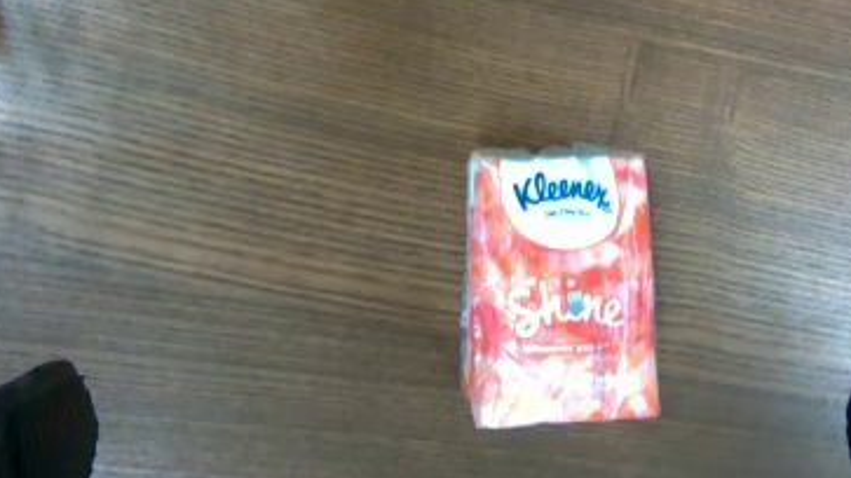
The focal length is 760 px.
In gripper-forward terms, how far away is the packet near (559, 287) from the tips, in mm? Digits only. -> 96
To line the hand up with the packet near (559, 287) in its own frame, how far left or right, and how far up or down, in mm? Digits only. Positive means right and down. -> [23, 56]
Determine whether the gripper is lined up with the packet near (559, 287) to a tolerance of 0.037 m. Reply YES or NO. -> NO
